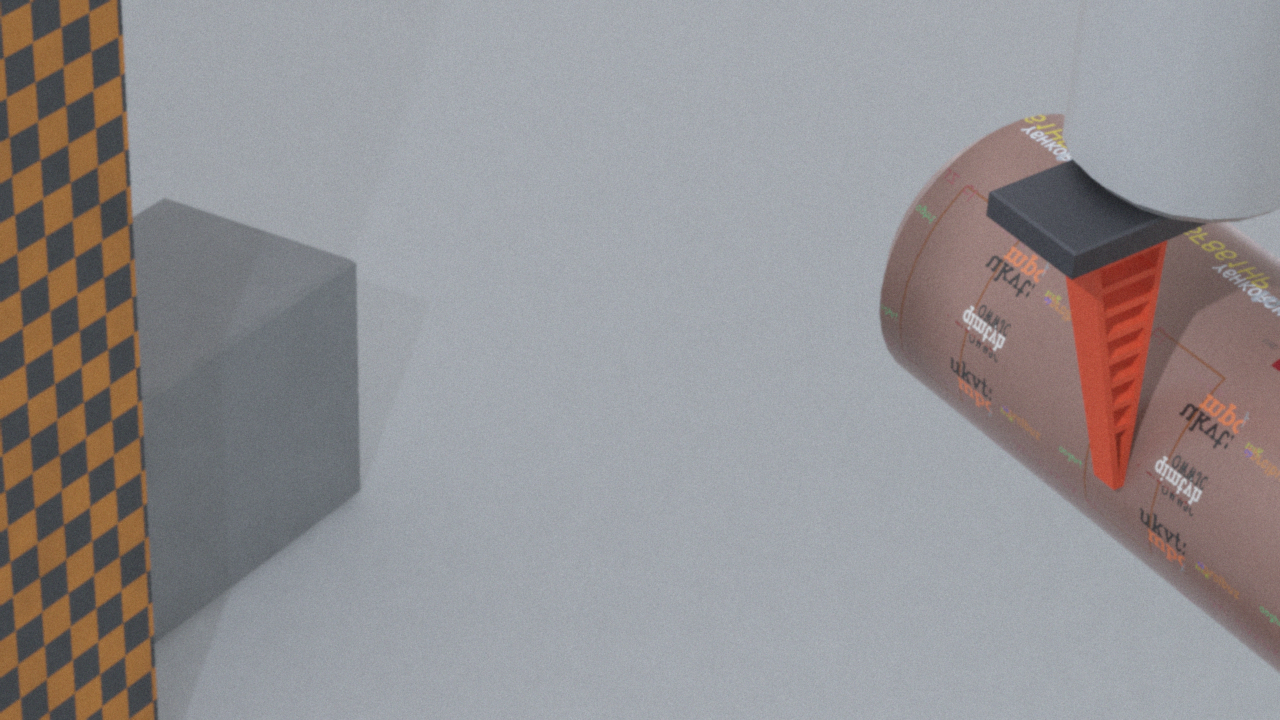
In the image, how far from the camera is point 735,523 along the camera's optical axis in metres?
2.83

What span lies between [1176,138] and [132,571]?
1.85 metres

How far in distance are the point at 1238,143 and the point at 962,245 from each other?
0.10 m

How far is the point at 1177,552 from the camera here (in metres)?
0.70

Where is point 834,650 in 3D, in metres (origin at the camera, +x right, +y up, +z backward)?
(0.140, -0.209, -2.690)

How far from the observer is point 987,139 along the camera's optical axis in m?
0.74

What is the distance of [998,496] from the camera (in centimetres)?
287.7

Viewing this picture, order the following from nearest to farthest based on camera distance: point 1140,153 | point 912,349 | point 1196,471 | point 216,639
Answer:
point 1140,153 < point 1196,471 < point 912,349 < point 216,639

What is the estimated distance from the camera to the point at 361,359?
119.60 inches

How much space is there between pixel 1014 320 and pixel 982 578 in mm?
2070

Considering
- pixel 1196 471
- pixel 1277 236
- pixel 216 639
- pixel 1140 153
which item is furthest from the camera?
pixel 1277 236

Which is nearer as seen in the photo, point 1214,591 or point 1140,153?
point 1140,153

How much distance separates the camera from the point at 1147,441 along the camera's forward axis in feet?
2.28

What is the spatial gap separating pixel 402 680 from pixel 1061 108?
1.10m

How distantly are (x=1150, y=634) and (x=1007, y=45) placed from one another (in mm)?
1005

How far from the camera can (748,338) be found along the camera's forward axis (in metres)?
3.08

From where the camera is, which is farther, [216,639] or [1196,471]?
[216,639]

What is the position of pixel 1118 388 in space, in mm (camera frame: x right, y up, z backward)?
(88, -5, -691)

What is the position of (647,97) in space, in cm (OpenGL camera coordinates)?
(0.7, 24.3, -347.1)

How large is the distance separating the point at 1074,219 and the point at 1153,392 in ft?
0.20

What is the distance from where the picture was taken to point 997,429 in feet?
2.41

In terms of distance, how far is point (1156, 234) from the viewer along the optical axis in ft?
2.14
